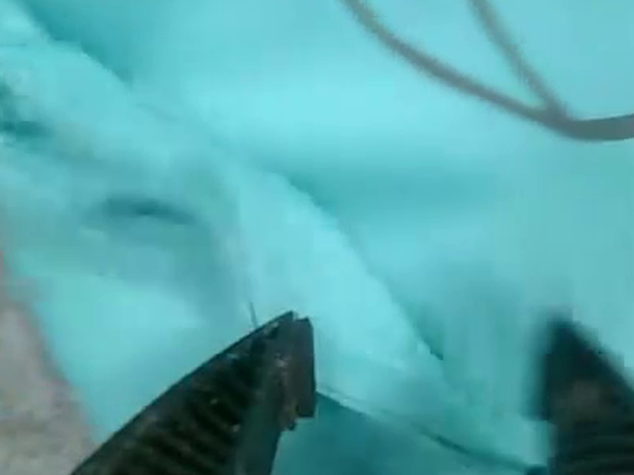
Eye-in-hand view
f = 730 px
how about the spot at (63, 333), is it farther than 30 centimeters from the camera Nope
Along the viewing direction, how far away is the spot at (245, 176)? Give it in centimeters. 13.8 centimeters
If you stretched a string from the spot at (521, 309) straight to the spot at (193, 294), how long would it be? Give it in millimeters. 66 millimeters
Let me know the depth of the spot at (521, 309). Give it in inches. 5.9 inches
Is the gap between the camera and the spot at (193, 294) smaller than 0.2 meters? Yep
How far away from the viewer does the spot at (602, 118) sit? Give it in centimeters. 14.2 centimeters
